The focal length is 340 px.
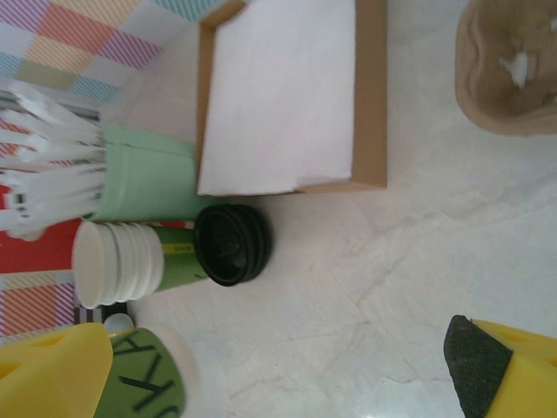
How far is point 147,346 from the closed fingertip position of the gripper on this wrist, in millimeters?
155

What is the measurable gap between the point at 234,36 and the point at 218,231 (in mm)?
221

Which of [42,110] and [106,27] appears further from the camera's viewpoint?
[106,27]

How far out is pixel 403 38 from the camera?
0.941ft

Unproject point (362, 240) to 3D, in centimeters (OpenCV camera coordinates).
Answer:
(7.9, 2.8, 30.9)

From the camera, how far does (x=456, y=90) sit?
8.57 inches

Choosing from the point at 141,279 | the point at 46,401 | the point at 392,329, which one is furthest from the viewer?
the point at 141,279

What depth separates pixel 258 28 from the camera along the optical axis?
351mm

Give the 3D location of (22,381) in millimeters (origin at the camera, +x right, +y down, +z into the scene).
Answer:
(-46, 32, 63)

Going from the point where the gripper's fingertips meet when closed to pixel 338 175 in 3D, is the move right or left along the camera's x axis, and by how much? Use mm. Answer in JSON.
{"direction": "right", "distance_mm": 49}

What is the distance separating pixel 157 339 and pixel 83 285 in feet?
0.592

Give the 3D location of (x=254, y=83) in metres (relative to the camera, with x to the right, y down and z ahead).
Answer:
(-0.021, -0.132, 0.354)

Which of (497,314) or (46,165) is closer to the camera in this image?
(497,314)

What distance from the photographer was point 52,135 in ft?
0.929

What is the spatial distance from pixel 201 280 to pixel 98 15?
0.408 meters

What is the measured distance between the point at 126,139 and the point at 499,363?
351 millimetres

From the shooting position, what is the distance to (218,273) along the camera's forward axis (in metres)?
0.390

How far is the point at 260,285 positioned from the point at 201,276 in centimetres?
8.0

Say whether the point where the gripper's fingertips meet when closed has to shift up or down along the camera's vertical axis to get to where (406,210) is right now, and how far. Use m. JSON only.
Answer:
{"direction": "up", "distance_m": 0.035}

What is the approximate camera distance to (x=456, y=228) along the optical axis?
0.255m

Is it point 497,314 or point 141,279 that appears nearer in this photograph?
point 497,314

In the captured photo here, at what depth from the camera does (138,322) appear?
0.607 m

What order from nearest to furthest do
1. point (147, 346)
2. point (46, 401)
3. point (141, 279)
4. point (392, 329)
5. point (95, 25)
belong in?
point (46, 401)
point (147, 346)
point (392, 329)
point (141, 279)
point (95, 25)

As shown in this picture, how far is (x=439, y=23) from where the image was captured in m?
0.267

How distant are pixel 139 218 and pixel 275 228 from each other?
15.1cm

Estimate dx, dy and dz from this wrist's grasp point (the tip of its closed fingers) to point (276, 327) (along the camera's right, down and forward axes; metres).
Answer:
(0.001, 0.095, 0.286)

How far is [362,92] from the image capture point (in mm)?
266
